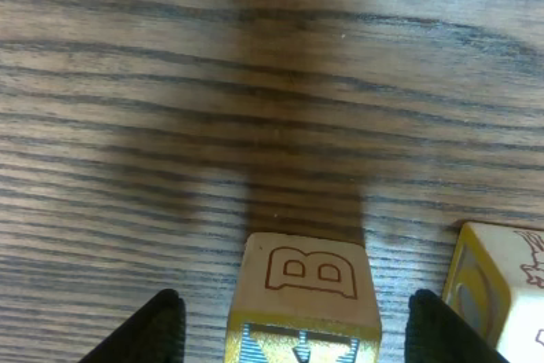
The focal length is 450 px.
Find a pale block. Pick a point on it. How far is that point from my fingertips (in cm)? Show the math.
Where the fingertips would meet: pixel (285, 315), depth: about 9.5 cm
Pale block: pixel (305, 330), depth: about 8.5 cm
Ahead = object depth - fingertip depth = 8.5 - 9.5 = -1.0 cm
Right of the fingertips: about 0.4 cm
Down from the fingertips: about -0.1 cm
Straight-line distance = sqrt(ahead^2 + right^2 + down^2) = sqrt((-1.0)^2 + 0.4^2 + (-0.1)^2) = 1.1 cm
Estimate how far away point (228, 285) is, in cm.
11.8
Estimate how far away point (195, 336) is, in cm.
12.4
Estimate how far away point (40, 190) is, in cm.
11.2
